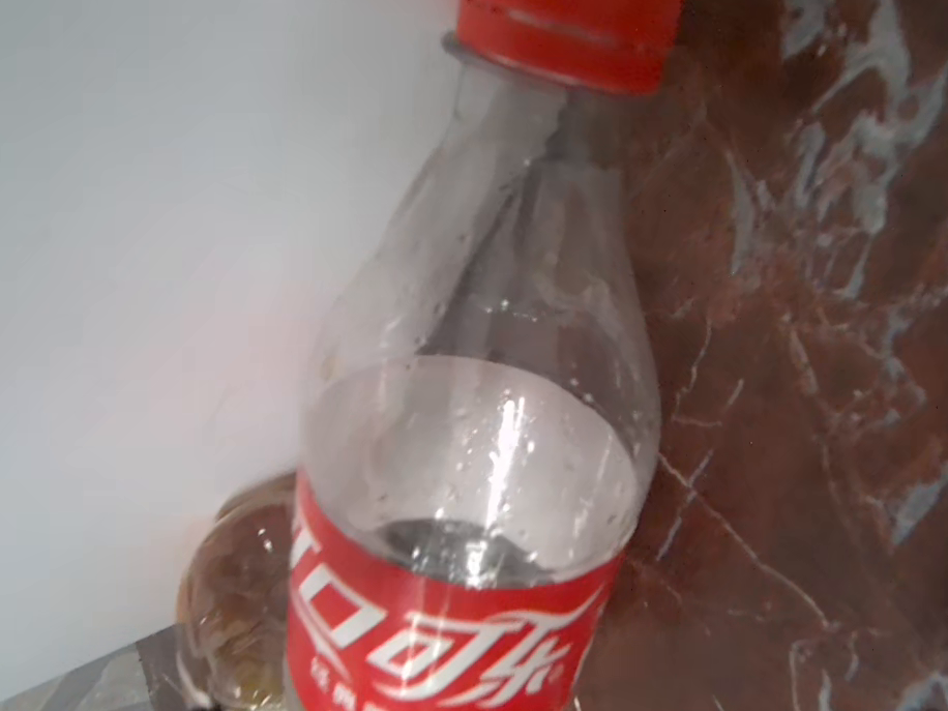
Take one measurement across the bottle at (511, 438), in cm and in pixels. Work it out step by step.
Real span ≈ 5.9 cm
Edge pixels: (304, 418), (656, 453)
Span in the image = sqrt((656 - 304)^2 + (453 - 418)^2) = 354 px
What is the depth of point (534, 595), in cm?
10.7
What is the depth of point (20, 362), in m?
0.109
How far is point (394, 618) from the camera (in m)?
0.107
